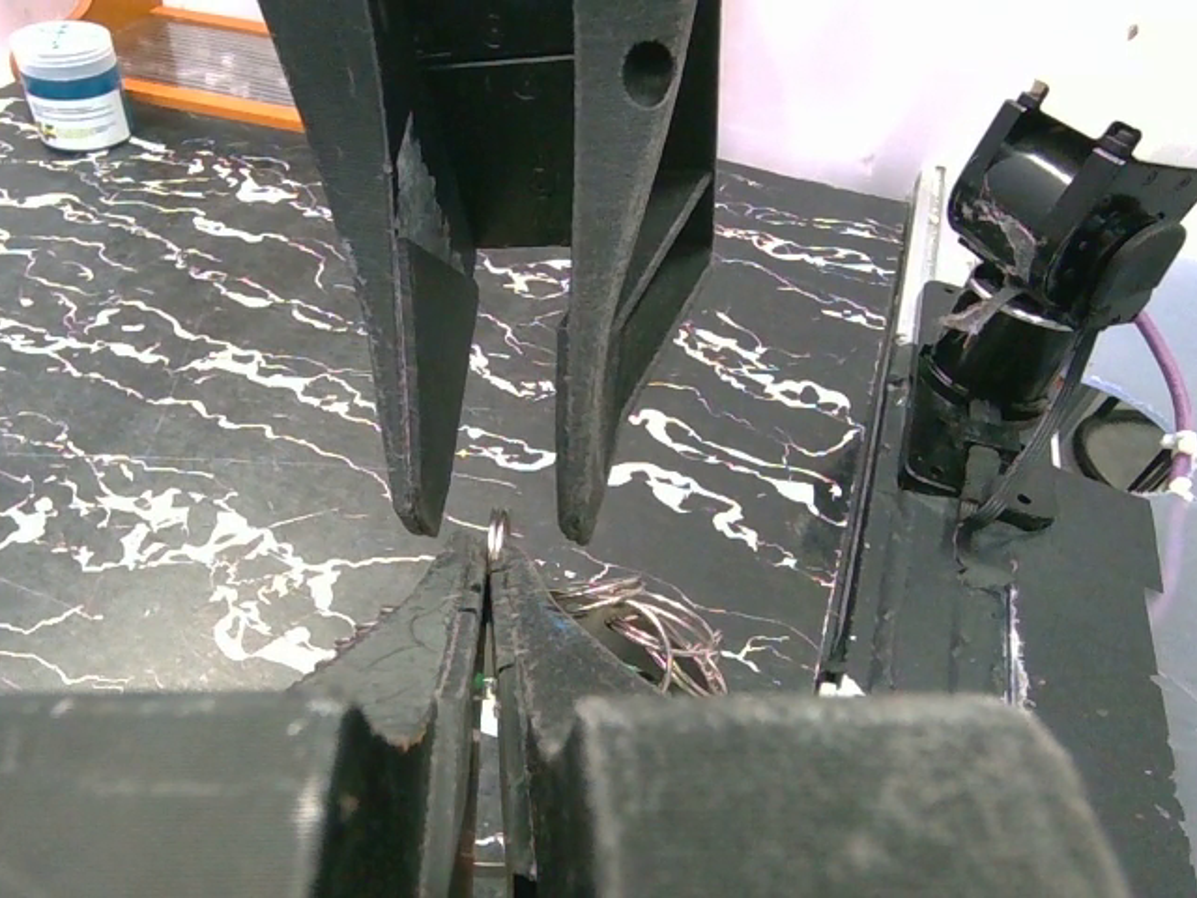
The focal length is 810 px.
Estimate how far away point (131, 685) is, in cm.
28.8
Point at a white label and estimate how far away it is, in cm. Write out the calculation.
Position in the image: (81, 126)
Endpoints: (38, 124), (125, 119)
Apparent size = √((125 − 38)² + (124 − 119)²) = 87 px
True size ≈ 5.9 cm
Distance from the camera = focal length × true size ÷ apparent size = 810 × 5.9 ÷ 87 = 54.9 cm
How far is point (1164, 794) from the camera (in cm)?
28.3
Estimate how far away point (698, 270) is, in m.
0.181
